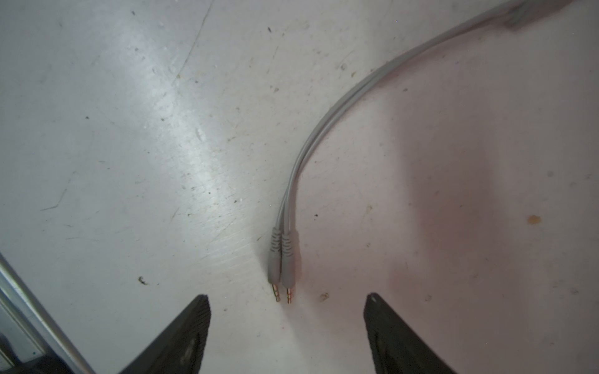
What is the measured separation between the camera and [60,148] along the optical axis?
120 mm

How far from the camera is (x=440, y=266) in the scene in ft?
0.445

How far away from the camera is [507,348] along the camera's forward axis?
5.92 inches

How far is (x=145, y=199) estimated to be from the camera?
0.127 m

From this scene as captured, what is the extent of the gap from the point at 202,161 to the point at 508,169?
177 millimetres

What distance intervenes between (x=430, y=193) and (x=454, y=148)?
2.6 centimetres

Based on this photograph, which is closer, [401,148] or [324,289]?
[401,148]

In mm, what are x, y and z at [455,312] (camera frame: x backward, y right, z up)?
(-144, 116, -81)

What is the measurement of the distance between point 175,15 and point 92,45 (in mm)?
47

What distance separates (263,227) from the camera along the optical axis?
0.130 m

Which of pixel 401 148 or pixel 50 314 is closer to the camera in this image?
pixel 401 148

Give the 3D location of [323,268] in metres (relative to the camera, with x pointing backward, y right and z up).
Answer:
(-0.137, 0.024, -0.050)

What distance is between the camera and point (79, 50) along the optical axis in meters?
0.108

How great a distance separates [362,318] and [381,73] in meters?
0.146

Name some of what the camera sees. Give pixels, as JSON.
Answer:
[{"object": "grey cable", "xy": [323, 130]}]

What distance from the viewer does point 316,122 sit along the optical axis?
4.54 inches

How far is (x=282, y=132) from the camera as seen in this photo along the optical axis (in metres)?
0.117
